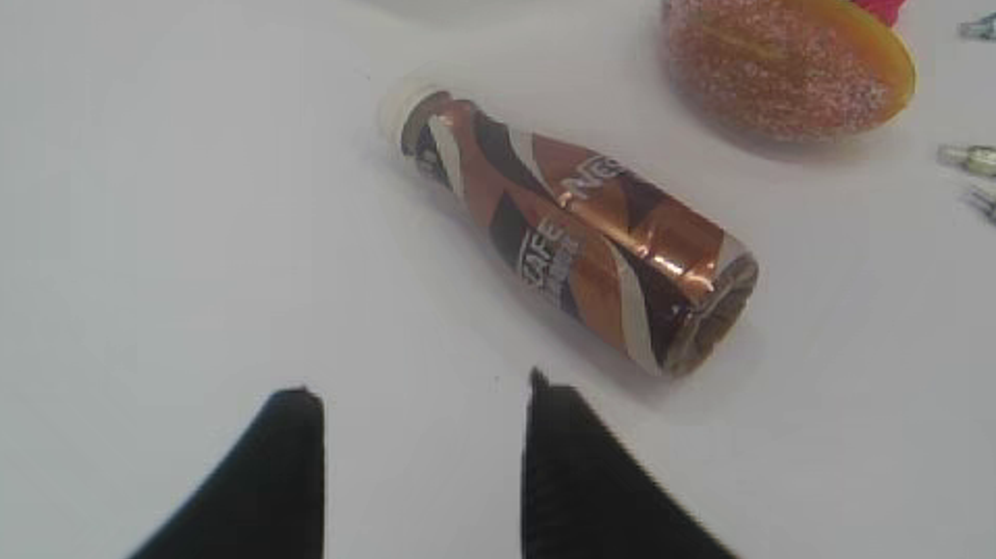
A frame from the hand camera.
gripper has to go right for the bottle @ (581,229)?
yes
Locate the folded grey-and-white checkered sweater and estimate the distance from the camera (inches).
This photo doesn't show any folded grey-and-white checkered sweater.
